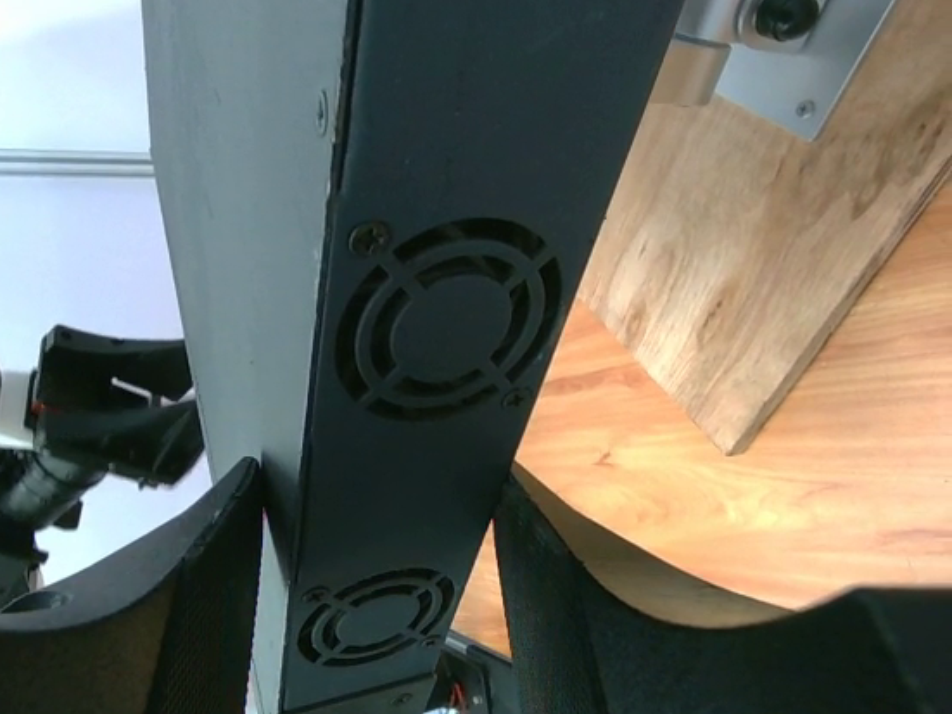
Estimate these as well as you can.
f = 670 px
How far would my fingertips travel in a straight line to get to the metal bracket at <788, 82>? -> 32.5 centimeters.
